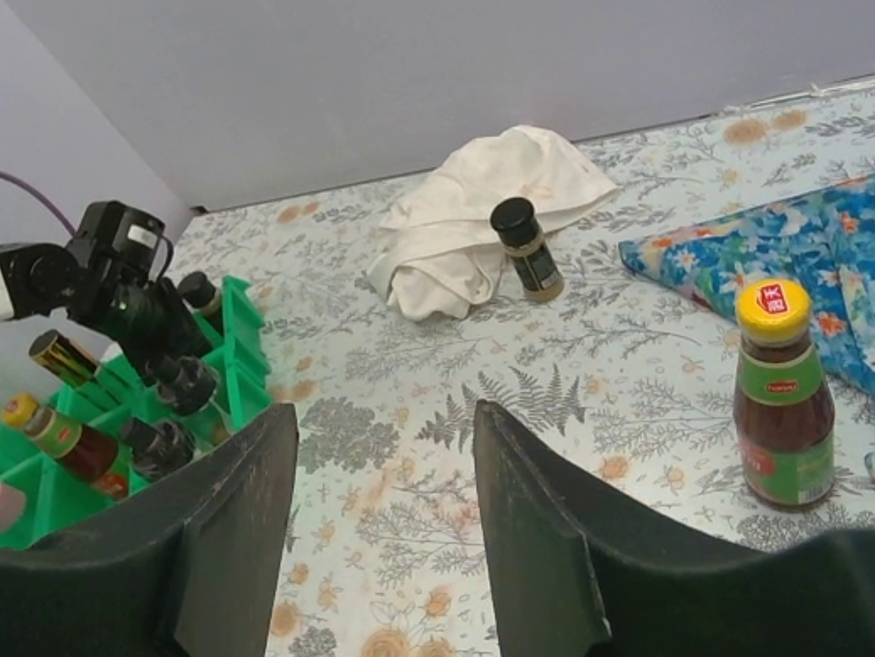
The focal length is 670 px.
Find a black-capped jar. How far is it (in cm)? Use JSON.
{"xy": [514, 220], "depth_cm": 58.8}
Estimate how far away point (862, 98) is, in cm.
63.0
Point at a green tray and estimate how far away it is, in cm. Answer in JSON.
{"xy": [59, 502], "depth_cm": 68.8}
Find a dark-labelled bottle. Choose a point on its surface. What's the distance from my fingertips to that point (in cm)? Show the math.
Where the fingertips would meet: pixel (382, 419), depth ≈ 14.9 cm
Dark-labelled bottle: pixel (90, 453), depth ≈ 64.3 cm
Ahead = object depth - fingertip depth = 64.3 - 14.9 = 49.4 cm
Right of the fingertips ≈ -29.0 cm
Down from the fingertips ≈ 9.8 cm
Distance = √(ahead² + right² + down²) = √(49.4² + (-29.0)² + 9.8²) = 58.1 cm
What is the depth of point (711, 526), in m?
0.454
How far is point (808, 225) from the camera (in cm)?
55.8
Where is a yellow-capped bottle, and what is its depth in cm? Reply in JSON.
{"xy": [784, 409], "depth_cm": 35.8}
